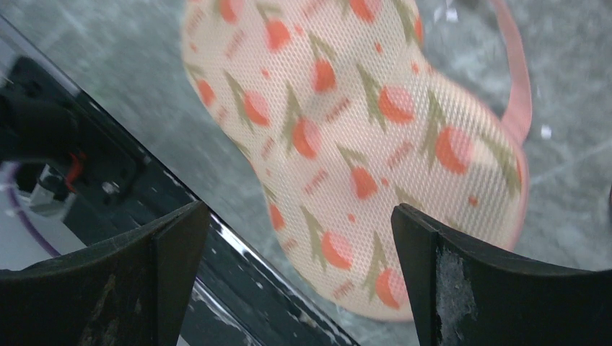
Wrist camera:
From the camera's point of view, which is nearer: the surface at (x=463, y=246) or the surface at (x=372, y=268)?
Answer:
surface at (x=463, y=246)
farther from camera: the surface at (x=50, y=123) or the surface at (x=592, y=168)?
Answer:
surface at (x=50, y=123)
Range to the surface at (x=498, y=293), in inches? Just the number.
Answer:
2.5
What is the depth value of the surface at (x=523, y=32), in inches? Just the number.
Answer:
9.0
